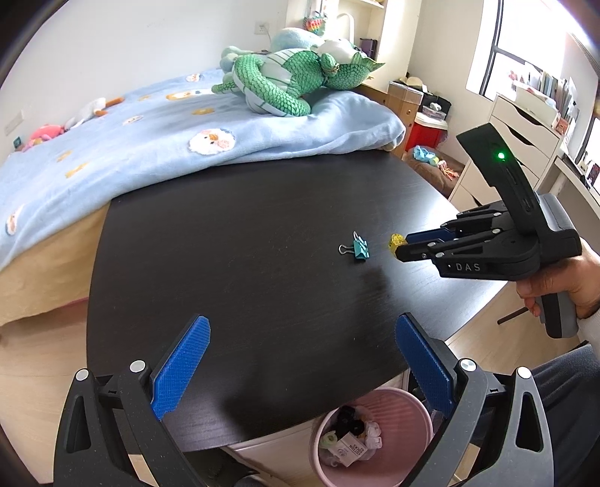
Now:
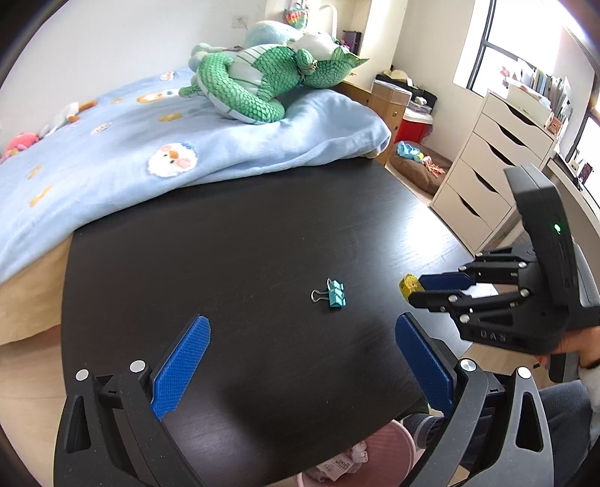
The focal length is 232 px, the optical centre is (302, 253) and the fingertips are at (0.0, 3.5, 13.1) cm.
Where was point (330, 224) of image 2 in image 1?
[353, 199]
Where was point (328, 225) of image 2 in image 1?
[351, 199]
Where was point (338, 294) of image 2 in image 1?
[362, 247]
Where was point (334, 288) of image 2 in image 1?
[358, 242]
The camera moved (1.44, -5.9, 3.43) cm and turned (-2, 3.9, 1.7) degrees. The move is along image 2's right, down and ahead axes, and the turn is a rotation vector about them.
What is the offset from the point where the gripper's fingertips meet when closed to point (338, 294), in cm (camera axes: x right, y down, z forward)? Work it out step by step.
Same point in image 1: (362, 247)
Lens distortion: small
Corrected for the turn = (362, 247) rotated by (2, -3.9, -1.7) degrees = (345, 238)
Parallax in y = 238 - 294 = -56 px
Pixels from centre = 238 - 253 = -15 px
Depth = (focal length * move down - pixels from centre * move ahead) / parallax = (232 * (-5.9) - (-15) * 3.43) / (-56) = (-1368.8 - (-51.45)) / (-56) = -1317.35 / (-56) = 23.5 cm
Right of the camera = (x - centre x) * depth / focal length = (338 - 302) * 23.5 / 232 = 3.6 cm
Down from the camera = (y - centre y) * depth / focal length = (294 - 253) * 23.5 / 232 = 4.2 cm
From the fingertips = (right, down, depth) - fingertips = (3.6, 4.2, 23.5) - (0.0, 3.5, 13.1) = (3.6, 0.7, 10.4) cm
Would closing now pinch that exact spot? no
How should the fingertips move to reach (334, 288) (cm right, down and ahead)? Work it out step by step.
Same point in image 1: (358, 242)
Lens distortion: small
Corrected for the turn = (358, 242) rotated by (2, -3.9, -1.7) degrees = (341, 233)
Parallax in y = 233 - 288 = -55 px
Pixels from centre = 233 - 253 = -20 px
Depth = (focal length * move down - pixels from centre * move ahead) / parallax = (232 * (-5.9) - (-20) * 3.43) / (-55) = (-1368.8 - (-68.6)) / (-55) = -1300.2 / (-55) = 23.6 cm
Right of the camera: about 3.4 cm
Down from the camera: about 3.5 cm
From the fingertips = (right, down, depth) - fingertips = (3.4, 3.5, 23.6) - (0.0, 3.5, 13.1) = (3.4, 0.0, 10.5) cm
Would closing now pinch that exact spot? no
